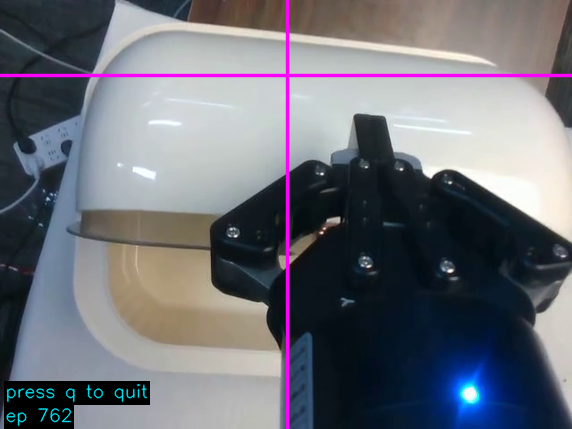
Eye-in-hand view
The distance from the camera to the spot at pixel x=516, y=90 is thirty-five centimetres.
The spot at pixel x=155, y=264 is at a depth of fifty-four centimetres.
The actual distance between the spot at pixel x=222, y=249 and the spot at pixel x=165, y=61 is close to twenty centimetres.
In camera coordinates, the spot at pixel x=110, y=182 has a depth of thirty centimetres.
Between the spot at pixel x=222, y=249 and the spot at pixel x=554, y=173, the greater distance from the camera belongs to the spot at pixel x=554, y=173.
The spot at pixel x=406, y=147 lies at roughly thirty-three centimetres from the camera.
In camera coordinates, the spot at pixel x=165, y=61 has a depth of thirty-three centimetres.
